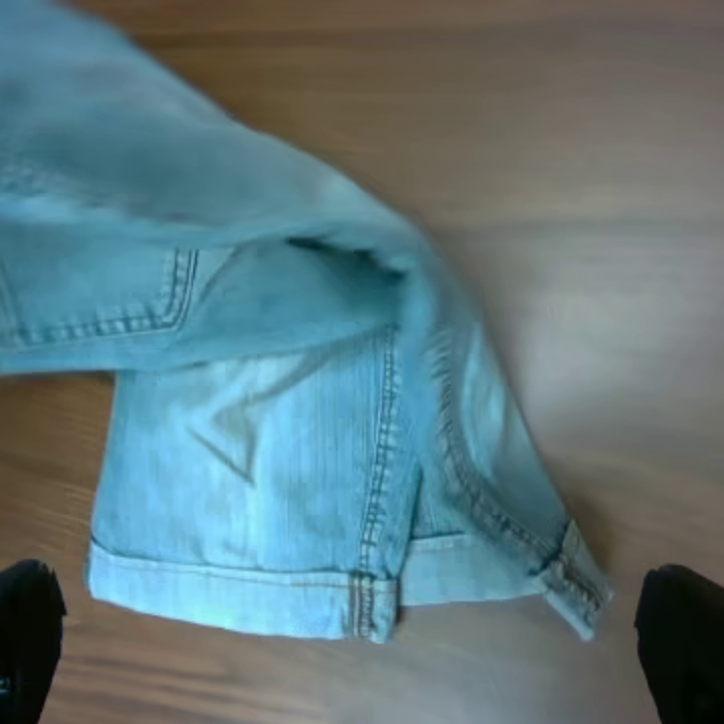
Operator: How much reach is still needed along the approach axis to get level with the denim?
Robot: About 0.247 m.
Operator: Please report the left/right offset of the denim from the gripper.
Robot: Left by 0.014 m.
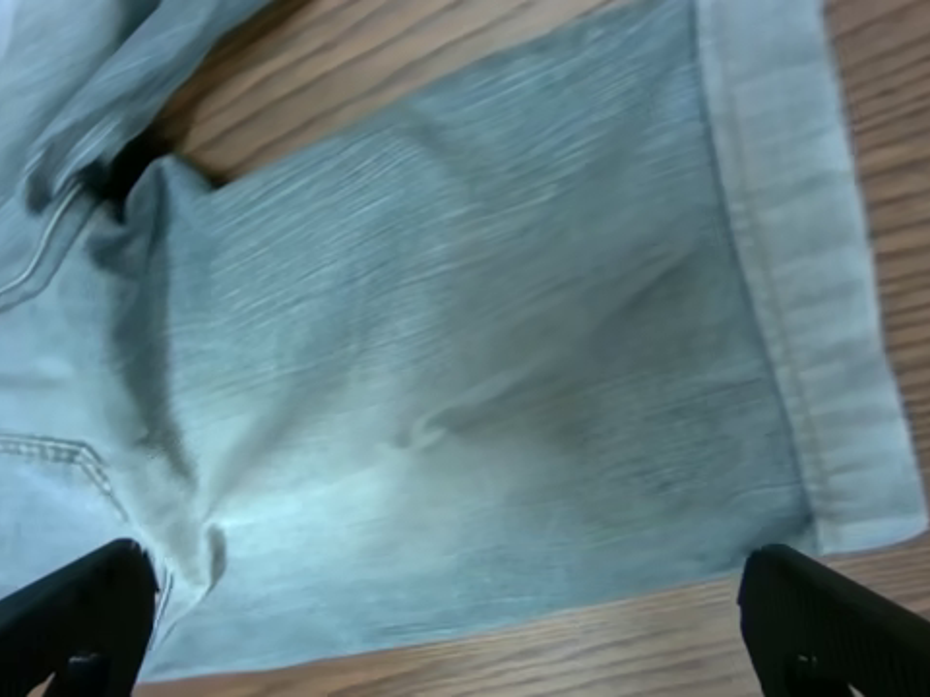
Operator: How much reach is still needed along the approach axis to get level with the denim?
Robot: About 0.147 m.
Operator: Please report the left/right offset of the denim from the gripper.
Robot: Right by 0.002 m.
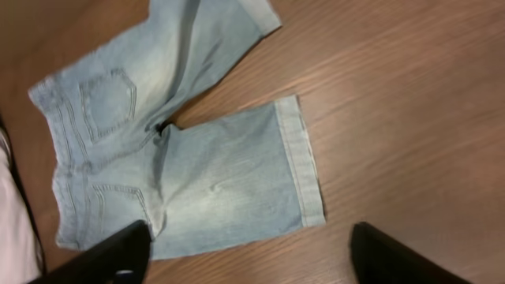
Operator: How much reach is still needed along the approach axis to get level with the stitched hem at pixel column 292, row 125?
Robot: About 0.304 m.
Operator: Please report the left/right offset of the denim shorts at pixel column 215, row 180 from the gripper.
Robot: Left by 0.062 m.
